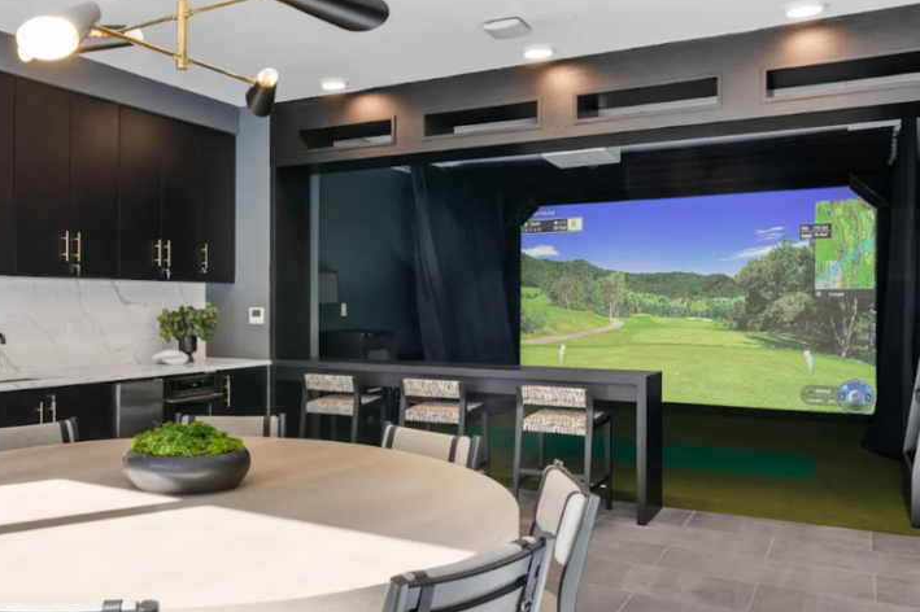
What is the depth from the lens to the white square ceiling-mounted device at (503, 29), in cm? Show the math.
Edges: (483, 30), (529, 24)
Actual size across the line of sight ≈ 23.7 cm
Size in pixels = √((529 − 483)² + (30 − 24)²) = 46 px
Focal length ≈ 810 px
Distance from the camera = focal length × actual size ÷ size in pixels = 810 × 23.7 ÷ 46 = 417.3 cm
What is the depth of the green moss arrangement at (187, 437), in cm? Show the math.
Edges: (132, 442), (242, 442)
Actual size across the line of sight ≈ 29.6 cm
Size in pixels = 242 − 132 = 110 px
Distance from the camera = focal length × actual size ÷ size in pixels = 810 × 29.6 ÷ 110 = 218.0 cm
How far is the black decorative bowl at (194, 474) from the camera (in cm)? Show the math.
Edges: (123, 472), (248, 471)
Actual size across the line of sight ≈ 32.5 cm
Size in pixels = √((248 − 123)² + (472 − 471)²) = 125 px
Distance from the camera = focal length × actual size ÷ size in pixels = 810 × 32.5 ÷ 125 = 210.6 cm
